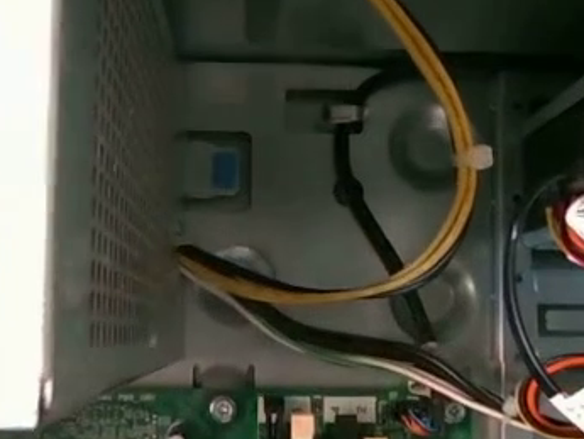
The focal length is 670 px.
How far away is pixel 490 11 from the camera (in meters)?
0.19

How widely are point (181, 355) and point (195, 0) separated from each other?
0.336ft

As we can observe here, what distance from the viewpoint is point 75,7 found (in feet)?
0.26

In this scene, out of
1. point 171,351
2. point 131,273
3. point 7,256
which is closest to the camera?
point 7,256

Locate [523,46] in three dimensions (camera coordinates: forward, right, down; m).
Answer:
(0.217, 0.072, -0.053)

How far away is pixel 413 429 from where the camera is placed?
19.4 cm

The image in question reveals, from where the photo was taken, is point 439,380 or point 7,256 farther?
point 439,380

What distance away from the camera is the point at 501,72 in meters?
0.23

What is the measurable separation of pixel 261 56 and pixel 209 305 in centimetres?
8.4

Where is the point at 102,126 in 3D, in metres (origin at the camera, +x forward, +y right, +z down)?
(0.094, -0.026, -0.013)

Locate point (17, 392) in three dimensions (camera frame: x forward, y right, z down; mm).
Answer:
(65, -28, 17)

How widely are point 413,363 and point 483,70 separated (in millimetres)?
100

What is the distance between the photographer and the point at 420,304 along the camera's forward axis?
22.0 centimetres

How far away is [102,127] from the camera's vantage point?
94 millimetres

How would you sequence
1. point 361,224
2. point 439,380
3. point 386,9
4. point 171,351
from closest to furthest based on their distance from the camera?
point 386,9 < point 171,351 < point 439,380 < point 361,224

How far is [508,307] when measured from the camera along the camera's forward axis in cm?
15.8

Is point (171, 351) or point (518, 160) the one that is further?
point (518, 160)

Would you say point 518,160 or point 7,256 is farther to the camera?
point 518,160

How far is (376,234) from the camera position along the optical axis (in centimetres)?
22.3

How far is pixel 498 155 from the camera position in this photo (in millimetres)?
229

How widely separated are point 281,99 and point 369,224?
5.1 cm

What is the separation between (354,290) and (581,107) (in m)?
0.08

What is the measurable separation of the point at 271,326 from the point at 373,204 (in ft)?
0.19
